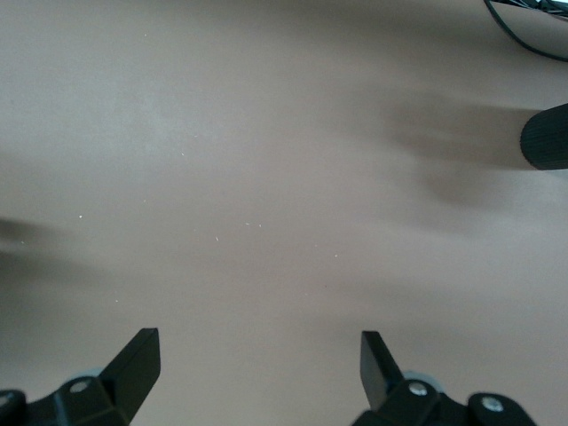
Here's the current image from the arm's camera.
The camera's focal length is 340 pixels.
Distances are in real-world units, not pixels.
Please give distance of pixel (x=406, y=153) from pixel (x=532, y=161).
About 0.197 meters apart.
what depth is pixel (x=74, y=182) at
Approximately 0.540 meters.
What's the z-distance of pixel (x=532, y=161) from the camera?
Approximately 0.538 meters.
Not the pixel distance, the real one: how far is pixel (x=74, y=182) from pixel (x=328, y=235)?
I get 0.414 meters.
